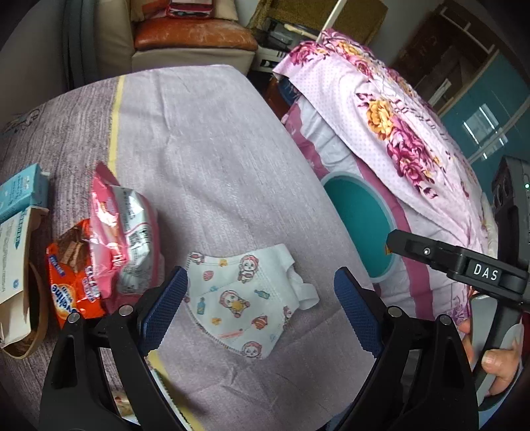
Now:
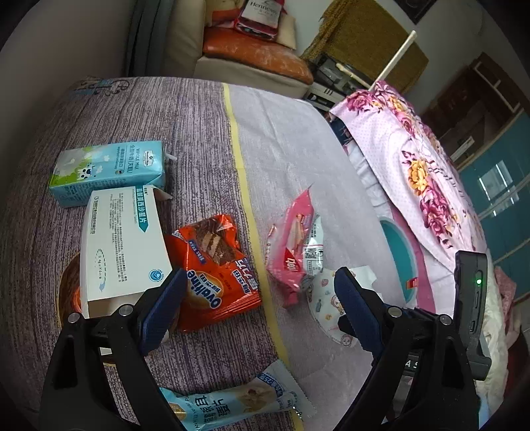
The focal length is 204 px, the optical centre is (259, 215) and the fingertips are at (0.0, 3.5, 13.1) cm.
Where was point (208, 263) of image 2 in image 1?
[67, 274]
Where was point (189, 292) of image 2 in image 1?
[55, 305]
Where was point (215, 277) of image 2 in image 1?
[72, 287]
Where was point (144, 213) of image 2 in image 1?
[20, 233]
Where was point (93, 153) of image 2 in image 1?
[0, 192]
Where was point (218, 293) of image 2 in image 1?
[72, 303]
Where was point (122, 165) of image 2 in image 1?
[13, 196]
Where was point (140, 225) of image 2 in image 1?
[16, 244]
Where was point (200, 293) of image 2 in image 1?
[61, 305]
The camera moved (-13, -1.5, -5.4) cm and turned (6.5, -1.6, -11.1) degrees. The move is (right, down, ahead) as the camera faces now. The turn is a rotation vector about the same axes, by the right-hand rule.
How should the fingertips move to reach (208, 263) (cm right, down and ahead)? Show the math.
Match in image 1: (67, 274)
Lens distortion: too large to triangulate
Estimated depth ≈ 15.4 cm
Right of the camera ≈ -4.0 cm
Down from the camera ≈ 3.7 cm
Offset = (right, down, depth) - fingertips = (-4.0, 3.7, 15.4) - (0.0, 3.5, 13.1) = (-4.0, 0.2, 2.3) cm
If I closed now, would that point be between the fingertips? no
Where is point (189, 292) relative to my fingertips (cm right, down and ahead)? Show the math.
Match in image 1: (55, 305)
Lens distortion: too large to triangulate
Estimated depth ≈ 13.2 cm
Right of the camera ≈ -5.0 cm
Down from the camera ≈ 5.5 cm
Offset = (right, down, depth) - fingertips = (-5.0, 5.5, 13.2) - (0.0, 3.5, 13.1) = (-5.0, 2.0, 0.1) cm
If I closed now, would that point be between the fingertips? no
